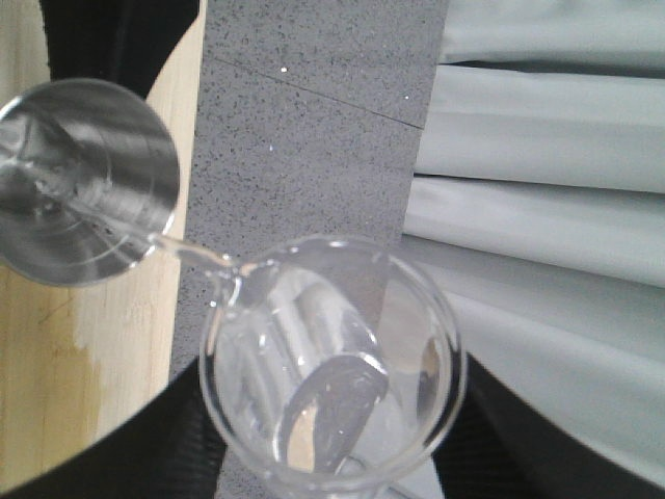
point-to-point distance the point at <476, 466>–the point at <312, 128> (centimeters) ... 35.9
the point at <169, 306> distance from viewpoint (centimeters) ... 32.3
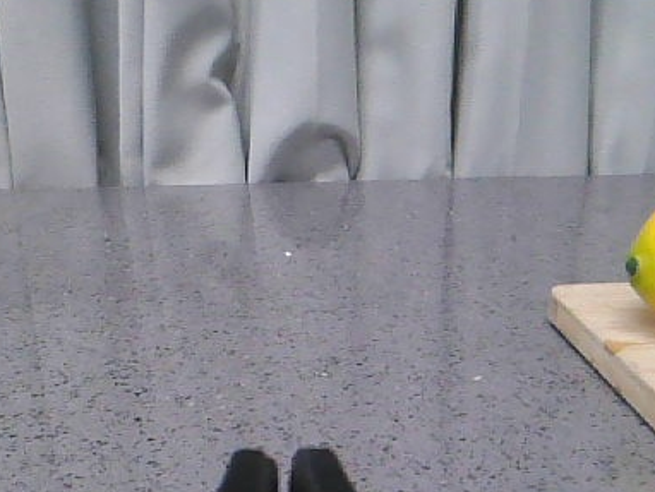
point-to-point distance the point at <400, 168>–the point at <228, 100> (centimeters) ... 16.1
the point at <336, 33> distance from viewpoint (centimeters) ... 70.4
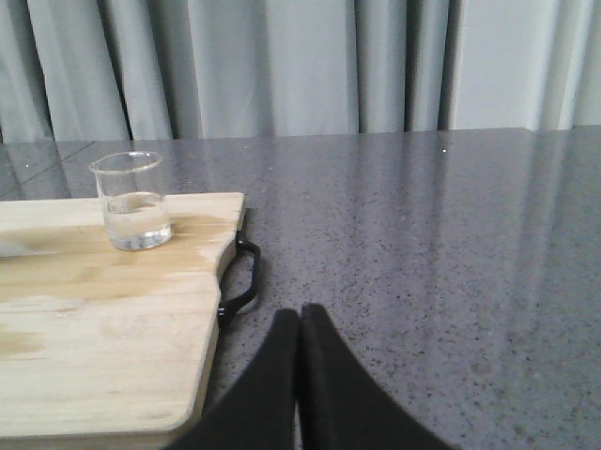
point-to-point distance the point at <242, 209>–the point at <378, 298> (centimeters) ... 16.3
the point at <378, 298> distance from viewpoint (centimeters) ... 29.5
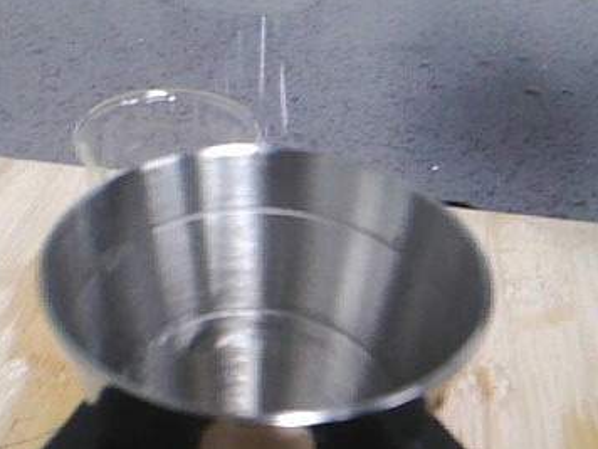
point-to-point distance the point at <508, 190>–the point at <220, 372> (centimeters) ... 26.2
the point at <363, 5> distance from viewpoint (centimeters) ... 51.7
